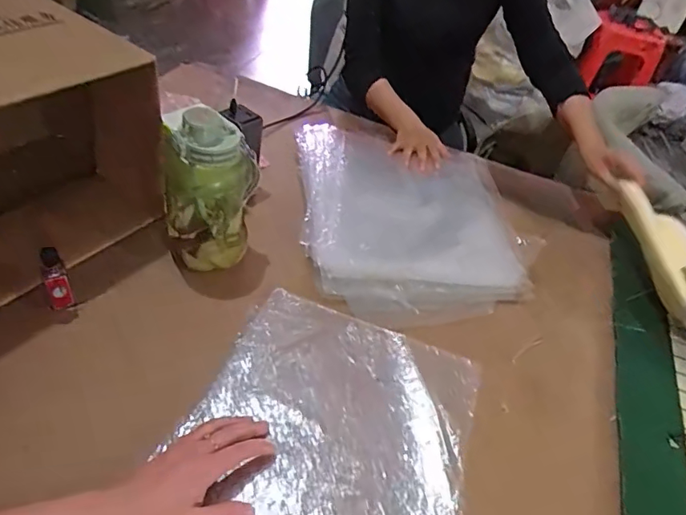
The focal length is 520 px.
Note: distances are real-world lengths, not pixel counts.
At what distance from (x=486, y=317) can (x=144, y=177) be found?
1.840 ft

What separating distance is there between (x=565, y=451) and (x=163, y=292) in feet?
1.770

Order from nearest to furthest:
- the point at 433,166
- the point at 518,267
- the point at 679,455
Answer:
the point at 679,455 → the point at 518,267 → the point at 433,166

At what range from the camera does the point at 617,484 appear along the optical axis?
0.600 m

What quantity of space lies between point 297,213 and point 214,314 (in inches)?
11.57

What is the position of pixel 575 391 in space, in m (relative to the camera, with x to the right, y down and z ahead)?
(0.308, 0.176, 0.682)

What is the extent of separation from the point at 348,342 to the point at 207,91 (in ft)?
2.189

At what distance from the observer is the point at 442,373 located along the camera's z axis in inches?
25.93

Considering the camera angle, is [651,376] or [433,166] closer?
[651,376]

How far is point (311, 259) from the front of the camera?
748 mm

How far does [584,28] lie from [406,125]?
1.565 m

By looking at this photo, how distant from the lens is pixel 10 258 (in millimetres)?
675

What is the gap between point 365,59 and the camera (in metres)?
1.255

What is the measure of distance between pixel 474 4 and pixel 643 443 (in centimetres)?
91.9

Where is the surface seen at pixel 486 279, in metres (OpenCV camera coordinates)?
(0.214, 0.033, 0.771)

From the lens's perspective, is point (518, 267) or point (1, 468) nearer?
point (1, 468)

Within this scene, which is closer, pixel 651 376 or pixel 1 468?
pixel 1 468

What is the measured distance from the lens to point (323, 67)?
1324 millimetres

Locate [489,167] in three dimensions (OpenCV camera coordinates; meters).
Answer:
(0.295, -0.182, 1.041)

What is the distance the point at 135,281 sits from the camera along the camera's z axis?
68.4 cm

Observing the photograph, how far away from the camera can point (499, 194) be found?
955 millimetres

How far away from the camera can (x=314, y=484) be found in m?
0.537

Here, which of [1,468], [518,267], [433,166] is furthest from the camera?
[433,166]
